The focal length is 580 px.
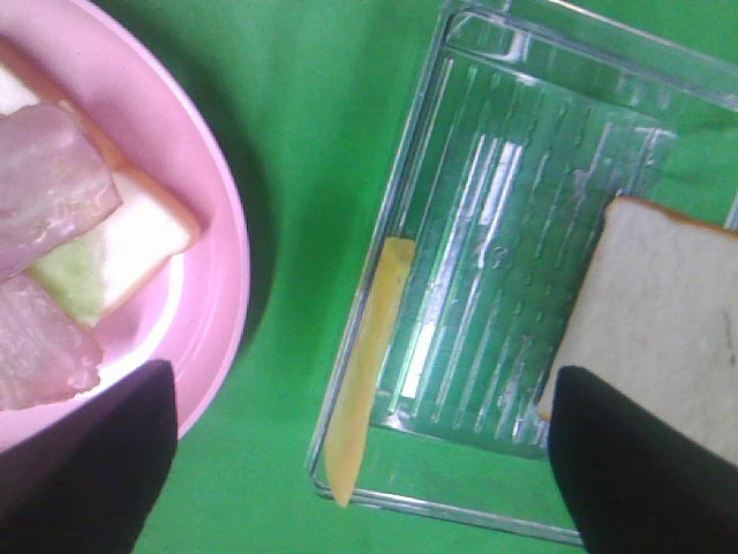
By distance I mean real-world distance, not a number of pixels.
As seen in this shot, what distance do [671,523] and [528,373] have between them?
188 millimetres

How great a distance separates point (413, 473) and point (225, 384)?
9.5 cm

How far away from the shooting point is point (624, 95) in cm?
23.8

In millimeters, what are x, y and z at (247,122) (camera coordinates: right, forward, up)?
(-47, 221, 51)

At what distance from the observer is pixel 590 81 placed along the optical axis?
0.771 ft

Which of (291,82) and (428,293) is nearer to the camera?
(291,82)

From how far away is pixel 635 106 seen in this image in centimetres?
24.0

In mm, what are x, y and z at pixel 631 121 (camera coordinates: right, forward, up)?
(109, 241, 56)

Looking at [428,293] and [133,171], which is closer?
[133,171]

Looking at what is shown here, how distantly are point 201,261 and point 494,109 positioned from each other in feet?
0.430

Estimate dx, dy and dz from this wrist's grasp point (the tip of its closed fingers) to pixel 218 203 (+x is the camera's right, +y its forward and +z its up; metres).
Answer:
(-0.055, 0.089, 0.050)

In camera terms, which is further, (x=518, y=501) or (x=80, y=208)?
(x=518, y=501)

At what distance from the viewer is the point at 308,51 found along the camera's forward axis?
0.216 meters

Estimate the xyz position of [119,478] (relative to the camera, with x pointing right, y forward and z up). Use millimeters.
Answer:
(-40, 93, -35)

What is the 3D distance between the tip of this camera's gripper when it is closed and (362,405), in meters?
0.061

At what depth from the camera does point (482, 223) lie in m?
0.245

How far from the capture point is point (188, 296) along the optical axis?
0.226m

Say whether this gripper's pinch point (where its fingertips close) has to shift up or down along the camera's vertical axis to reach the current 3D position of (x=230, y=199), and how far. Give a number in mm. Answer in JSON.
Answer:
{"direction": "up", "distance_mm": 52}

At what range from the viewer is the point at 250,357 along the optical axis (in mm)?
243

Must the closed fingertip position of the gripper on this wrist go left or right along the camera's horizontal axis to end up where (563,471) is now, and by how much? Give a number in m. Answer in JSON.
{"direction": "right", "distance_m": 0.039}

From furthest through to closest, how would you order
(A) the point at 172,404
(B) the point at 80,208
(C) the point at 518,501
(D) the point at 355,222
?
(C) the point at 518,501
(D) the point at 355,222
(B) the point at 80,208
(A) the point at 172,404

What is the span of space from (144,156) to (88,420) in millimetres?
138

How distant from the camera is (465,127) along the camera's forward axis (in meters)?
0.236

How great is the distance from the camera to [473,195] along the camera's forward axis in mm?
242

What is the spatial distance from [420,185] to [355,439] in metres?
0.109

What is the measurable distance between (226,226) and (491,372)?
136 millimetres

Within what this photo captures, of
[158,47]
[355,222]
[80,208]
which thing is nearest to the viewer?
[80,208]
